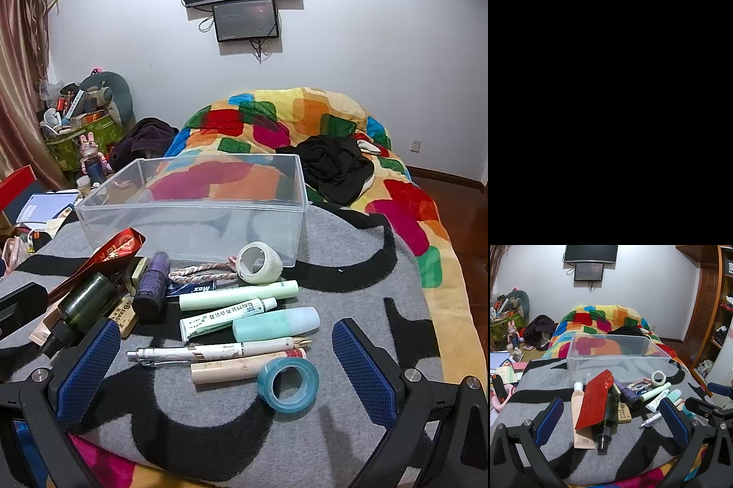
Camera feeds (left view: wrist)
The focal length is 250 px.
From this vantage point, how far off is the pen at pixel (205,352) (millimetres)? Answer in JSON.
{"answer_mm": 172}

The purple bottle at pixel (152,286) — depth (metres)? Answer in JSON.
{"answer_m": 0.21}

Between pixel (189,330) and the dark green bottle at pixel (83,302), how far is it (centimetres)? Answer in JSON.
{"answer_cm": 10}

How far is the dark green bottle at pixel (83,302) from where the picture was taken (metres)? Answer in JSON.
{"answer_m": 0.18}

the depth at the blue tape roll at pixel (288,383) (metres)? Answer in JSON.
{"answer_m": 0.16}

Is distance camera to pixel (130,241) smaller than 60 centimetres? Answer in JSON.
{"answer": true}

